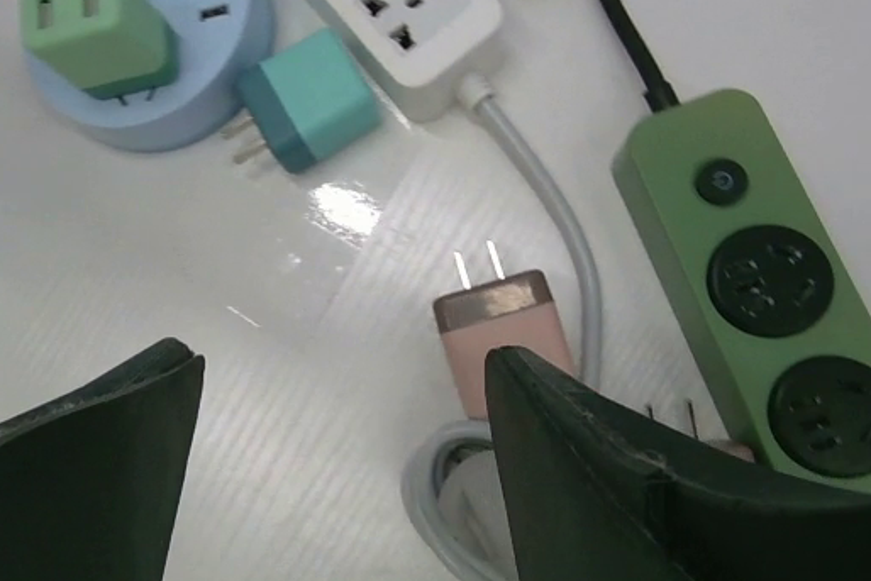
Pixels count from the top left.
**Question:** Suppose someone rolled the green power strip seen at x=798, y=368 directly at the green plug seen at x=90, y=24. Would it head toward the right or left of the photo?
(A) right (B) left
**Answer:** (B)

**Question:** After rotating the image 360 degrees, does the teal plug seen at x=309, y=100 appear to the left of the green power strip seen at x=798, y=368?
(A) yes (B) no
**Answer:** (A)

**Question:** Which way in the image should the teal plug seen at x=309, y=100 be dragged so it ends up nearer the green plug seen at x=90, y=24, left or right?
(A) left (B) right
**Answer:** (A)

